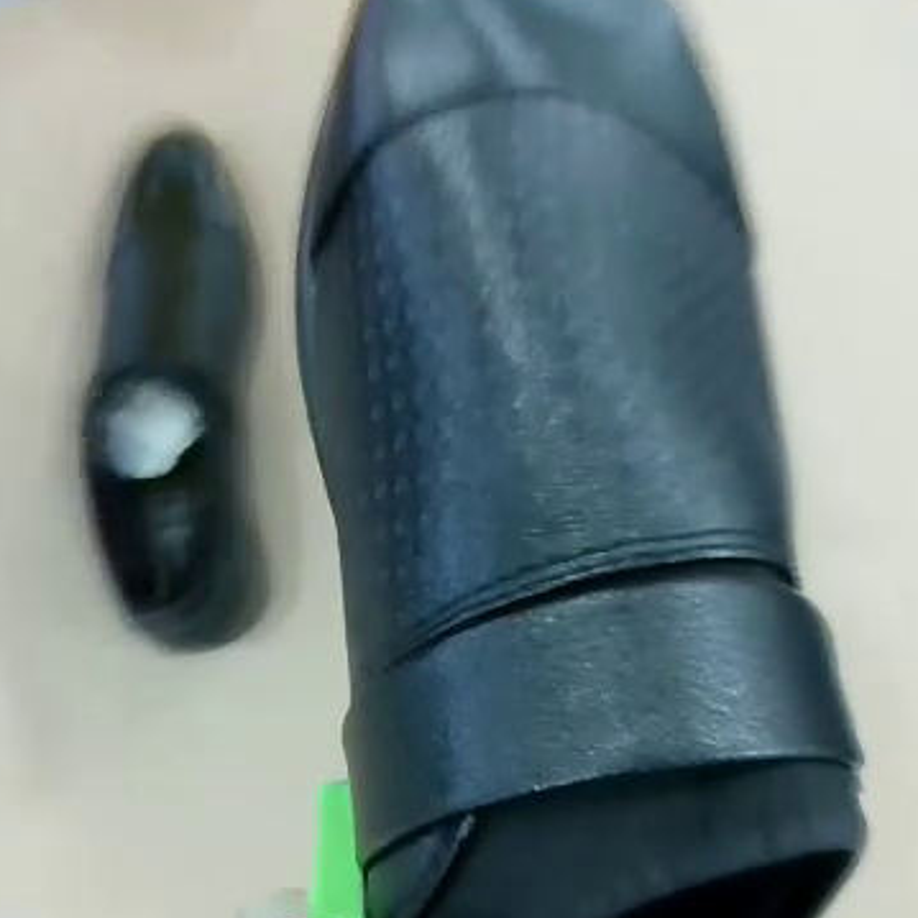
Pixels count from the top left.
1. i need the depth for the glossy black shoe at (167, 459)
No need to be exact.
The depth of the glossy black shoe at (167, 459) is 39 cm.
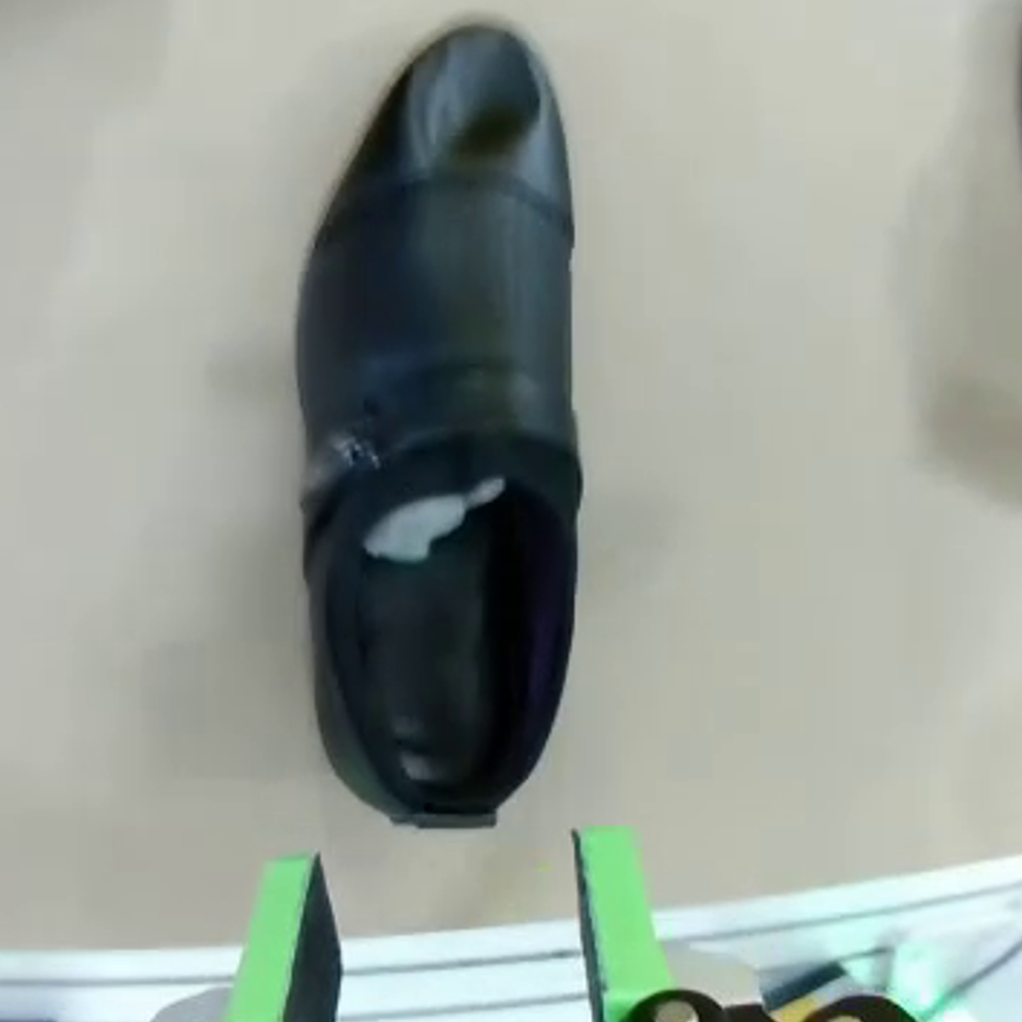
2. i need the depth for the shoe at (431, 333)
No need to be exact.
The depth of the shoe at (431, 333) is 30 cm.
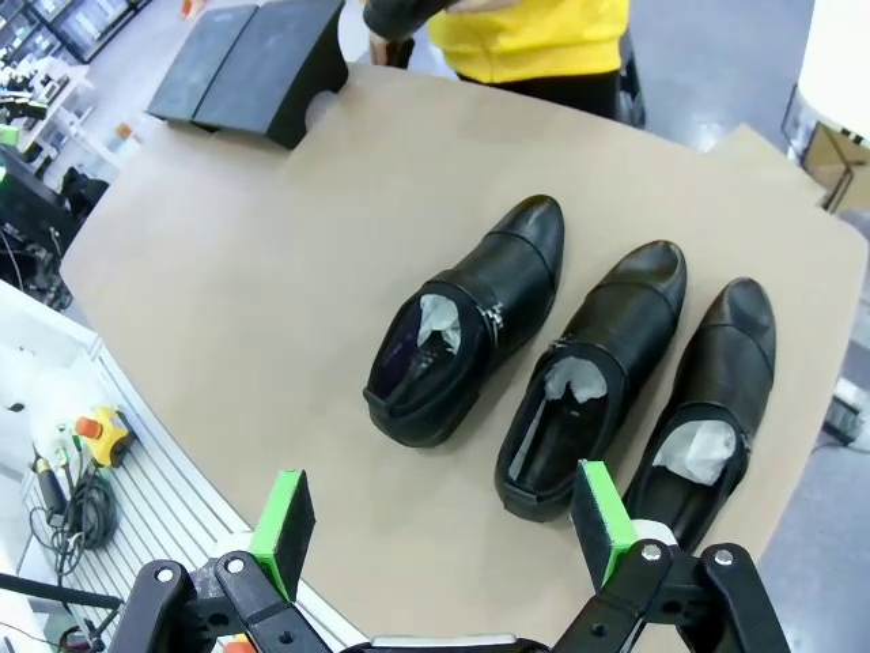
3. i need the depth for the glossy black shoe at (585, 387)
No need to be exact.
The depth of the glossy black shoe at (585, 387) is 38 cm.
